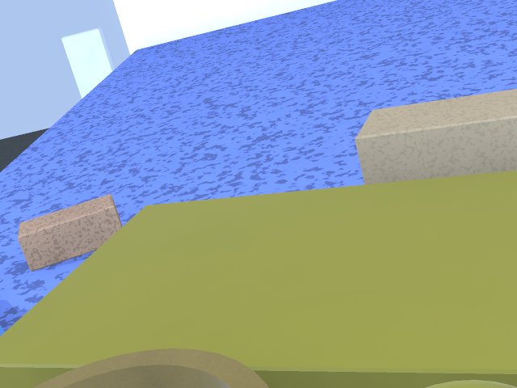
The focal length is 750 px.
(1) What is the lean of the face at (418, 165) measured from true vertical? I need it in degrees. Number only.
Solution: 0
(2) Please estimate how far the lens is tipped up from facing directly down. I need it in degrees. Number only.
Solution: 70
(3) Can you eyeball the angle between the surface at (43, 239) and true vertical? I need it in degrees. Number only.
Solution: 0
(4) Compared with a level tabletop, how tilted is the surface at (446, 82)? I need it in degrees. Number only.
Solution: 0
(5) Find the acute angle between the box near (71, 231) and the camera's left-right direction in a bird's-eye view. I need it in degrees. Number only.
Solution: 15
